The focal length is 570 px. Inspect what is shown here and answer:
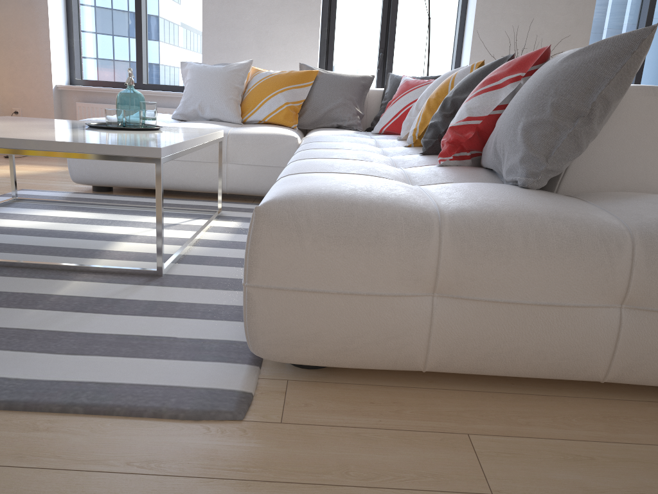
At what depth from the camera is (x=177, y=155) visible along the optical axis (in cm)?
204

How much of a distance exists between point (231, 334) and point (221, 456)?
1.68 ft

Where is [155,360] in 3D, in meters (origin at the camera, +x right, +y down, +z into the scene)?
(-0.41, 0.27, 1.34)

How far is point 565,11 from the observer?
480 cm

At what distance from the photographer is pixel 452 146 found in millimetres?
1919

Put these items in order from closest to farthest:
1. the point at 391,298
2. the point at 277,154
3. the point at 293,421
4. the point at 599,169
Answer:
the point at 293,421
the point at 391,298
the point at 599,169
the point at 277,154

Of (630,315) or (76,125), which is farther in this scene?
(76,125)

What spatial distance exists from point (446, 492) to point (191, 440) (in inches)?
18.5

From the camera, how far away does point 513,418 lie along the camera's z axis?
121cm

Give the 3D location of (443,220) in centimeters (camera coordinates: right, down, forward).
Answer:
(25, -6, 122)

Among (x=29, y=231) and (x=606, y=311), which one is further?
(x=29, y=231)

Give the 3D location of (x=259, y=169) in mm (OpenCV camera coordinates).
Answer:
(-404, -448, 3300)

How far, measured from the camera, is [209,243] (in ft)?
7.86

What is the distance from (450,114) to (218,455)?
169 cm

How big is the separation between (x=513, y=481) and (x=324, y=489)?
0.34 metres

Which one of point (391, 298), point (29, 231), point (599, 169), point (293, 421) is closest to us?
point (293, 421)

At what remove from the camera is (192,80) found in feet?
12.7

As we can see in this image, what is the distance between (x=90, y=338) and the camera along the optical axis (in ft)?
4.69

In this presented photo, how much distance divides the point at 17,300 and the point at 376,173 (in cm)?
111

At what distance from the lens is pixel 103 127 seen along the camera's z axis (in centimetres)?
243

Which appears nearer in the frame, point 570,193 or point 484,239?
point 484,239

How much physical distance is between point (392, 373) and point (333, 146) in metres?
1.36

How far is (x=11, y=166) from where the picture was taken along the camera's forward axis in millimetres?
2919
